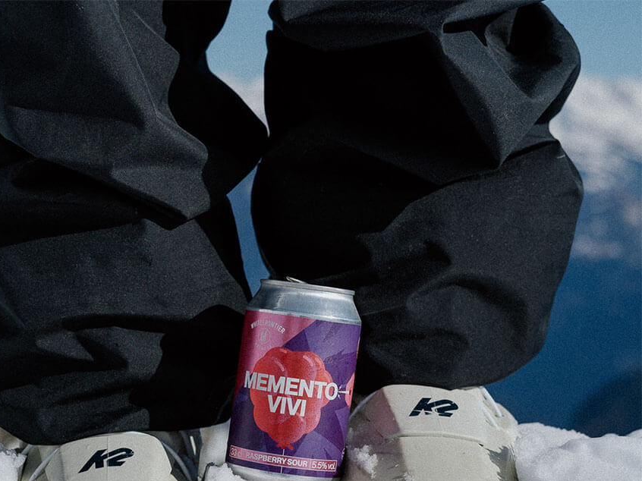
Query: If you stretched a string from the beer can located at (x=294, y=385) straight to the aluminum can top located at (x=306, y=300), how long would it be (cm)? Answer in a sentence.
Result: Measured point to point, the beer can located at (x=294, y=385) and the aluminum can top located at (x=306, y=300) are 4.9 cm apart.
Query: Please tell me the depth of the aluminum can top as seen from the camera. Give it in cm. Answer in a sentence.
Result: The aluminum can top appears at a camera distance of 56.8 cm.
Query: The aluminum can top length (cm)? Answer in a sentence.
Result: Tip to tip, the aluminum can top measures about 5.7 cm.
